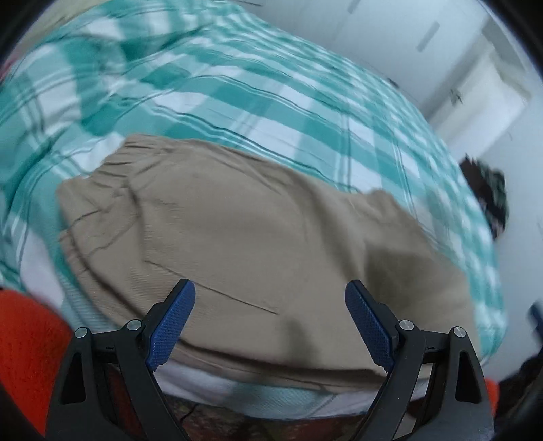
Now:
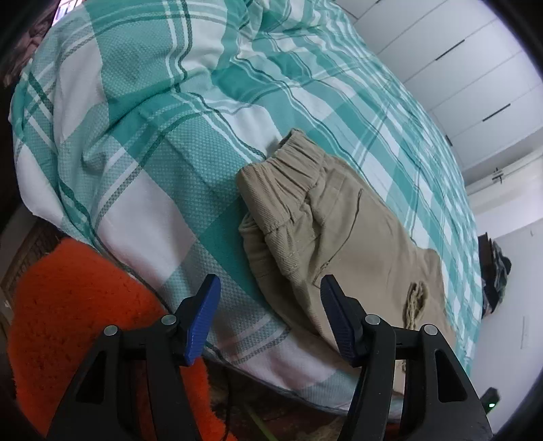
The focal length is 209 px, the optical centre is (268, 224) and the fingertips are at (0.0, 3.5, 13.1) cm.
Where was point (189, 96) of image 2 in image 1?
[50, 156]
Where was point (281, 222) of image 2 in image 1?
[78, 216]
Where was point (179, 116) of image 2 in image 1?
[37, 177]
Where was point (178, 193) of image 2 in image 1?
[44, 234]
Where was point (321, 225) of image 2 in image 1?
[138, 199]
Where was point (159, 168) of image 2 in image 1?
[34, 222]
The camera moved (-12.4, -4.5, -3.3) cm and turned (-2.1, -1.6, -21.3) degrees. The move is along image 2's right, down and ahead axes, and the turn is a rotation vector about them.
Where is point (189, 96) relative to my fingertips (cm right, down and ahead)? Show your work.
In image 1: (50, 156)
Lens distortion: too large to triangulate
Depth by eye ≈ 16.0 cm
Right of the camera ≈ -7.4 cm
Down from the camera ≈ -12.0 cm
Offset = (right, down, depth) − fingertips = (-7.4, -12.0, 16.0) − (0.0, 3.5, 13.1) = (-7.4, -15.5, 2.9) cm
Between the fingers? no
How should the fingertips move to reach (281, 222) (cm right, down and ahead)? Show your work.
In image 1: (78, 216)
Lens distortion: too large to triangulate
Depth by eye ≈ 14.2 cm
Right of the camera = (x − centre x) × depth / focal length = (281 − 268) × 14.2 / 209 = 0.9 cm
Down from the camera = (y − centre y) × depth / focal length = (222 − 224) × 14.2 / 209 = -0.1 cm
Offset = (right, down, depth) − fingertips = (0.9, -0.1, 14.2) − (0.0, 3.5, 13.1) = (0.9, -3.6, 1.1) cm
Between the fingers? no
